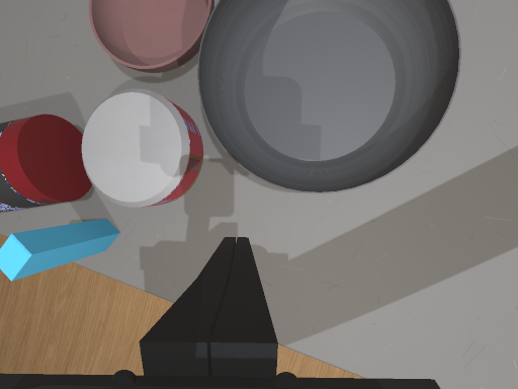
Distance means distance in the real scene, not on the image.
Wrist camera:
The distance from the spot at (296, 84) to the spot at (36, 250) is 199 mm.
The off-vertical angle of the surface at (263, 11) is 46 deg.
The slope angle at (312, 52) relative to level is 0 deg.
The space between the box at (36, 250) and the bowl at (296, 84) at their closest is 121 mm.
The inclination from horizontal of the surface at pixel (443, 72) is 72 deg.
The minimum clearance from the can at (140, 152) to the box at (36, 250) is 29 mm.
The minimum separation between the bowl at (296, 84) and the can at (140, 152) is 19 mm.
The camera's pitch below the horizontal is 81 deg.
